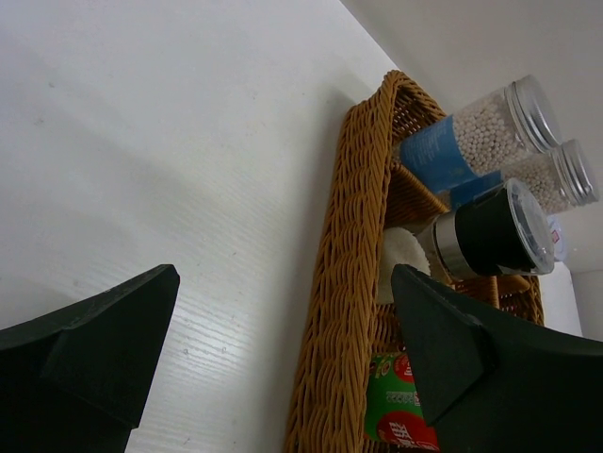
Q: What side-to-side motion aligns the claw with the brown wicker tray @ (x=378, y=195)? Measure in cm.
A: right 6.5 cm
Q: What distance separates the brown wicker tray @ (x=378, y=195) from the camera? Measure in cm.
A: approximately 26.4 cm
